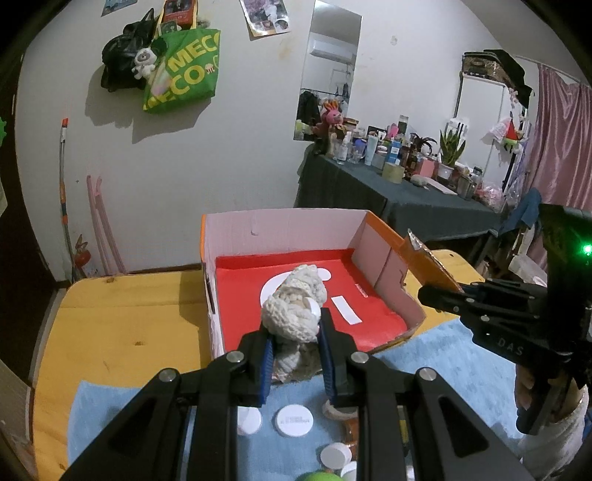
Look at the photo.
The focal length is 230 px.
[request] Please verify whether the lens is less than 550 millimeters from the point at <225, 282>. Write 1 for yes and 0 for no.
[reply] 1
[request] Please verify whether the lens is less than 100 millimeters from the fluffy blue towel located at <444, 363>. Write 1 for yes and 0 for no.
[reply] 0
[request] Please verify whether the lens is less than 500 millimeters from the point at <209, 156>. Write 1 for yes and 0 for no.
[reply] 0
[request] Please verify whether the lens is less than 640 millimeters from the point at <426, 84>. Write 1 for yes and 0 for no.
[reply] 0
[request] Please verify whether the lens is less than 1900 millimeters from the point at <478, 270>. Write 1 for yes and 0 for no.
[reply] 1
